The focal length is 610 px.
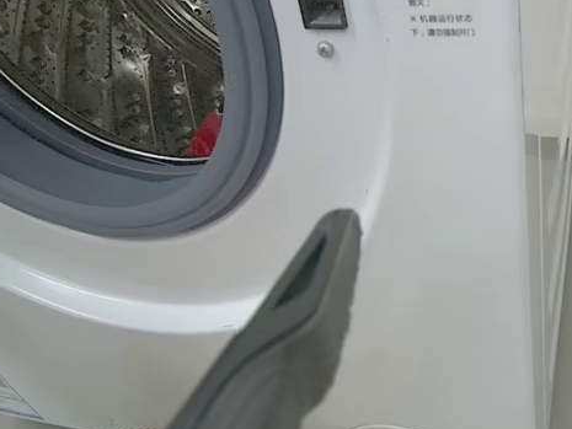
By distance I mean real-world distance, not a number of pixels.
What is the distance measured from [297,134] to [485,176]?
0.379 feet

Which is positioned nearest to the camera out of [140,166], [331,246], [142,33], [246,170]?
[331,246]

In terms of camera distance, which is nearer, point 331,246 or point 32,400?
point 331,246

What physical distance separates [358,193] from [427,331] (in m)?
0.108

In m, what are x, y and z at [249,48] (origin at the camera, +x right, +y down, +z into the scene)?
(-0.019, -0.087, 0.332)

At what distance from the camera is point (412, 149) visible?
306 millimetres

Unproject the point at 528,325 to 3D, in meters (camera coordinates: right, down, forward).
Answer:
(0.148, 0.070, 0.359)

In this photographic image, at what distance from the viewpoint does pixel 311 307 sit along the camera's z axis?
0.089 meters

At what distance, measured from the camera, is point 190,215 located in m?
0.444

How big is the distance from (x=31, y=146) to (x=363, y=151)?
307 millimetres

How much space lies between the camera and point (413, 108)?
0.291 metres

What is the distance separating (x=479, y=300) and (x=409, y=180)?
0.318ft

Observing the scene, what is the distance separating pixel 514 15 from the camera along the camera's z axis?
241mm

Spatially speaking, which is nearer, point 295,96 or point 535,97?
point 535,97

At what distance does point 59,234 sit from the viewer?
0.529 meters

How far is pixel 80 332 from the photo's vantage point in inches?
22.69

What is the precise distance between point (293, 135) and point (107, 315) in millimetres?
264

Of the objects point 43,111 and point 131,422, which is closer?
point 43,111

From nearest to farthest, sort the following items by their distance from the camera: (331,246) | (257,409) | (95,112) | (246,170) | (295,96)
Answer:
(257,409)
(331,246)
(295,96)
(246,170)
(95,112)

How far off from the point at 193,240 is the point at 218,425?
39.6cm

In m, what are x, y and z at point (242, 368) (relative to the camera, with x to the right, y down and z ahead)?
(-0.005, 0.019, 0.082)

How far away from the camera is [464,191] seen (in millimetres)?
310

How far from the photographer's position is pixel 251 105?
0.356m
